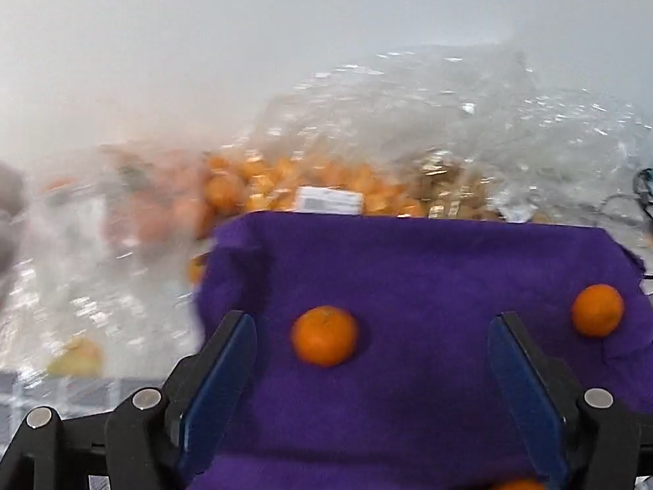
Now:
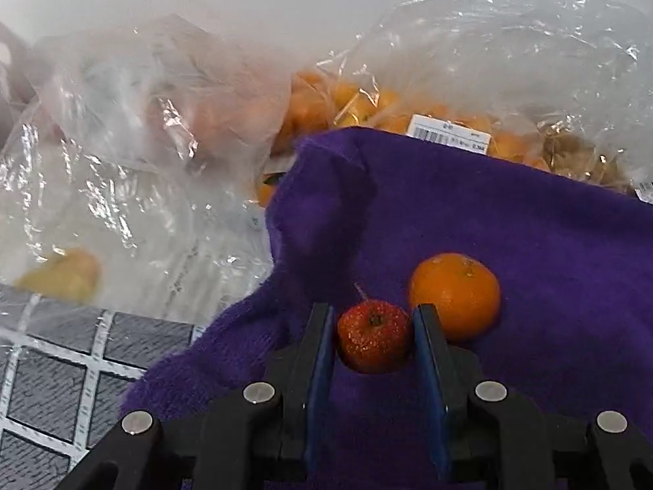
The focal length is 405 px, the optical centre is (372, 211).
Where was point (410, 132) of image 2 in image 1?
[297, 205]
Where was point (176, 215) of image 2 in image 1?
[140, 303]
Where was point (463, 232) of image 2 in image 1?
[344, 279]
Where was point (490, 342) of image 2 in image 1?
[359, 363]
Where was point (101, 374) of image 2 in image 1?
hidden
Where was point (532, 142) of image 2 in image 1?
[406, 184]
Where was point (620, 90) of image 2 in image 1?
[490, 116]
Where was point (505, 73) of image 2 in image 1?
[377, 128]
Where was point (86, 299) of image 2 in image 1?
[97, 374]
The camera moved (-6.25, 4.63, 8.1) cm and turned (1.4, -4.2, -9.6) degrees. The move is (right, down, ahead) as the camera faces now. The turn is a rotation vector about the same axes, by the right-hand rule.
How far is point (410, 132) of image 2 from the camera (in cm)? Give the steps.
Match in image 1: (297, 205)
Lens distortion: small
With the camera's turn undone = (297, 205) rotated by (-1.4, 4.2, 9.6) degrees = (328, 205)
Disparity in x = 328 - 410 = -82 px
Pixels from centre = 328 - 372 = -44 px
Depth = (focal length * move right - pixels from centre * move ahead) / disparity = (405 * (-6.25) - (-44) * 8.1) / (-82) = (-2531.25 - (-356.4)) / (-82) = -2174.85 / (-82) = 26.5 cm
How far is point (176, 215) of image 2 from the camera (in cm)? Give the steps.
Match in image 1: (140, 303)
Lens distortion: too large to triangulate
Depth: about 19.6 cm
